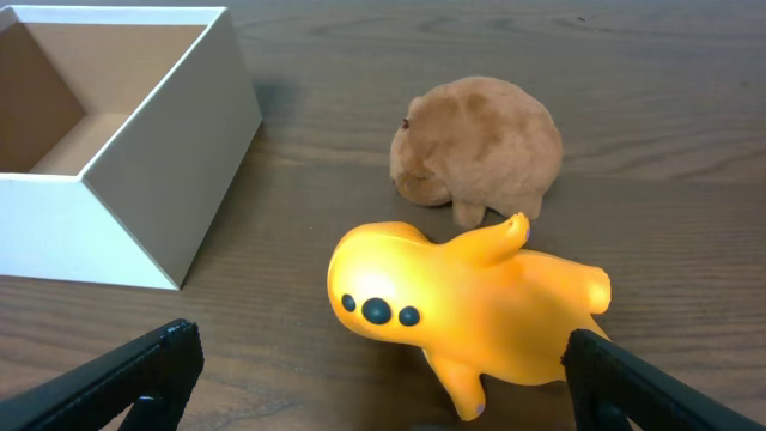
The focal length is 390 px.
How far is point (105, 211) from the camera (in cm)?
18.8
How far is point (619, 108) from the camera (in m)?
0.35
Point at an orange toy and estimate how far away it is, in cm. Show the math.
Pixel: (476, 299)
Edges: (423, 351), (527, 220)
Apparent size = √((527 - 423)² + (351 - 220)²) = 167 px
True size ≈ 7.6 cm
Depth = focal length · true size / apparent size = 390 · 7.6 / 167 = 17.7 cm
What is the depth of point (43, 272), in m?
0.25
